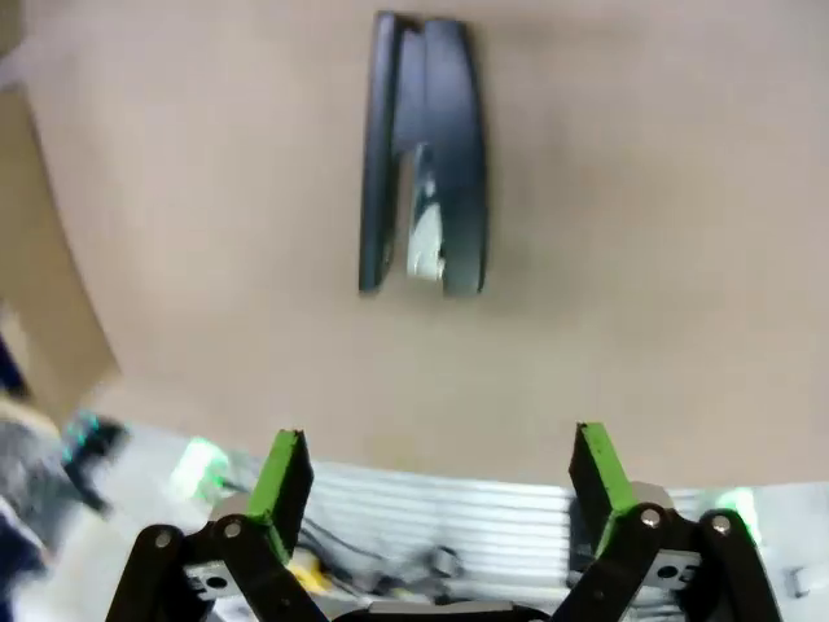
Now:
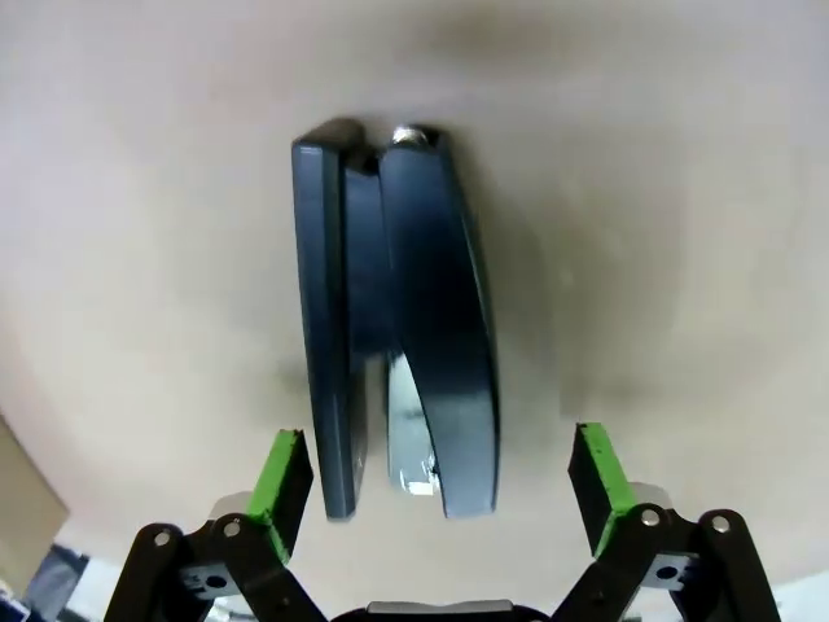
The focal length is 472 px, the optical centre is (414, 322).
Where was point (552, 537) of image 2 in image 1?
[532, 363]
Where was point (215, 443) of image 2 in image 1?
[275, 261]
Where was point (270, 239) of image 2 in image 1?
[343, 94]
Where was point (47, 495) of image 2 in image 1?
[103, 346]
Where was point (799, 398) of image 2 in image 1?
[730, 252]
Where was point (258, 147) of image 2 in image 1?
[343, 37]
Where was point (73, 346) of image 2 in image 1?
[172, 185]
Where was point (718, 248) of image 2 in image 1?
[639, 114]
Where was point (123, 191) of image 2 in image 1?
[243, 63]
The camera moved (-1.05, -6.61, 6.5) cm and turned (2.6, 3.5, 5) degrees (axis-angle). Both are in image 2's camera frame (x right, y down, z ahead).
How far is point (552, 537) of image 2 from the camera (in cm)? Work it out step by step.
Same point in image 1: (532, 363)
Lens distortion: too large to triangulate
Depth by eye ≈ 18.8 cm
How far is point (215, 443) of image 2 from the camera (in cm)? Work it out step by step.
Same point in image 1: (275, 261)
Lens distortion: too large to triangulate
Depth by eye ≈ 18.4 cm
